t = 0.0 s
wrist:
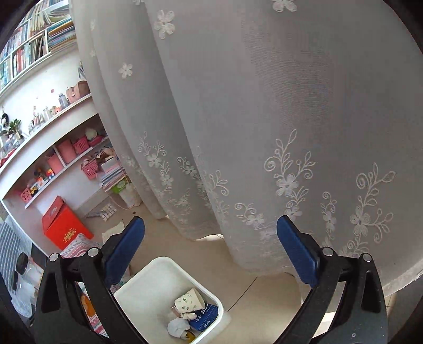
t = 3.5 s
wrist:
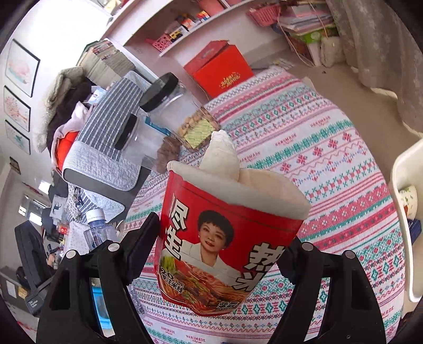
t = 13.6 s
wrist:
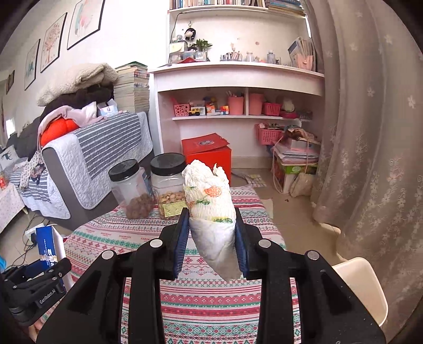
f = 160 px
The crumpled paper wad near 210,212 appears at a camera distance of 0.102 m.
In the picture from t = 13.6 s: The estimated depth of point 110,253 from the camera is 0.063 m.
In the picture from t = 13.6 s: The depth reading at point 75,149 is 0.455 m.
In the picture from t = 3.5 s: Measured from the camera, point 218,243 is 0.068 m away.
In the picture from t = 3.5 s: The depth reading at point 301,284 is 0.049 m.
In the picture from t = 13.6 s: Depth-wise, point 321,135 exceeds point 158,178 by 0.462 m.
